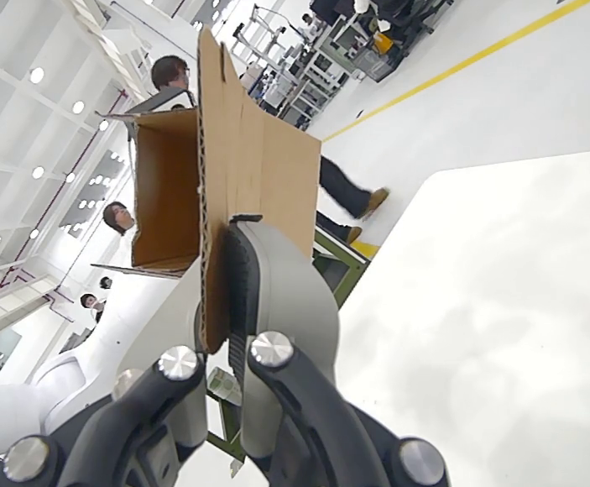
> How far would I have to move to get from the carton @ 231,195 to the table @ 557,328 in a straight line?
around 0.34 m
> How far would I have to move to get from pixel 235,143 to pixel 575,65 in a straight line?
around 1.89 m
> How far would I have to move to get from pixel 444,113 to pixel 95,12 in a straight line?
around 3.97 m
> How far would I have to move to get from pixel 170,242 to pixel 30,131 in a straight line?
around 5.97 m
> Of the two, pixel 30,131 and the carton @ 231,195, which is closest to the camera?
the carton @ 231,195
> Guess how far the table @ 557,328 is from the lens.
around 0.35 m
